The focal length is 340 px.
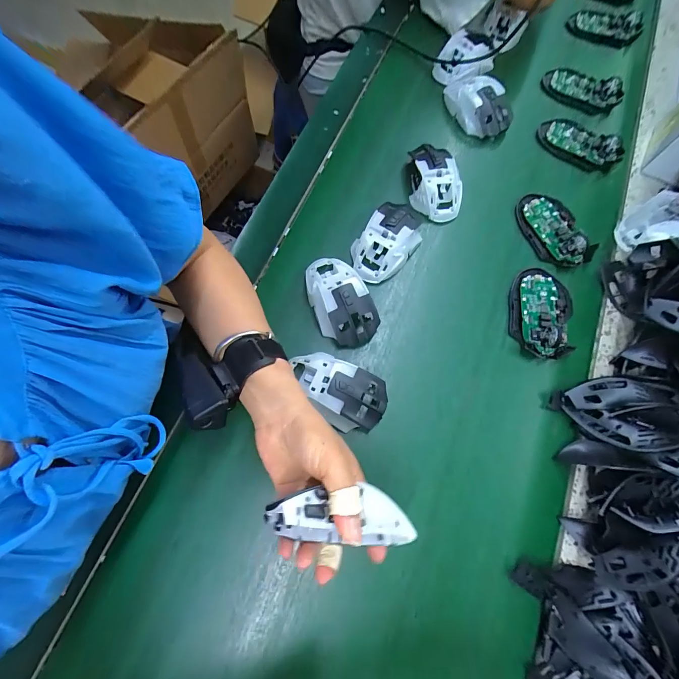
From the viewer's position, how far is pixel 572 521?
0.339m

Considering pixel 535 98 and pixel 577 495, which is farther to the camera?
pixel 535 98

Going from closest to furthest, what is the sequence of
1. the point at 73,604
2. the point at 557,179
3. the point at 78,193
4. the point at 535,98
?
the point at 78,193
the point at 73,604
the point at 557,179
the point at 535,98

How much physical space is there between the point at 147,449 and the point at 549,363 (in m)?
0.419

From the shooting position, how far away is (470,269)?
43.8 centimetres

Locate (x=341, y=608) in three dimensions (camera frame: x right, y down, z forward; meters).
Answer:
(0.002, 0.249, 0.319)

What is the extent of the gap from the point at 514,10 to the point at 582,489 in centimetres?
69.6

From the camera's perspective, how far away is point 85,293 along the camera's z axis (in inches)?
7.50

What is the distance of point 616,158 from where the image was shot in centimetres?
48.4

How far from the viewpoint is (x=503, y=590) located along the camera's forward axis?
12.87 inches

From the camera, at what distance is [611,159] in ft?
1.591

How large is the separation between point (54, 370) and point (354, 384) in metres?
0.239

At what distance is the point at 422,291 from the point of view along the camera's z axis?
427mm

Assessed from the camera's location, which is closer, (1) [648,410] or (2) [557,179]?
(1) [648,410]

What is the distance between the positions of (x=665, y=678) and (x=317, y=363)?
0.399 m

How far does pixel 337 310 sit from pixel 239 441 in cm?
17.2

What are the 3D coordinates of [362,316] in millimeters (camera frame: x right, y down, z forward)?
(27, -27, 391)

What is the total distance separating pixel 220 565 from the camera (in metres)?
0.324

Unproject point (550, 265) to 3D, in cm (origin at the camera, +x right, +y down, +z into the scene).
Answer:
(26.8, -9.4, 43.7)

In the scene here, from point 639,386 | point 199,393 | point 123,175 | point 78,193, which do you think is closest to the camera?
point 78,193

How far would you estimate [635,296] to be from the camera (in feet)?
1.350

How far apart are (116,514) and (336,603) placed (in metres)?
0.227

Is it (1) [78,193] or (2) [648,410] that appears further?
(2) [648,410]
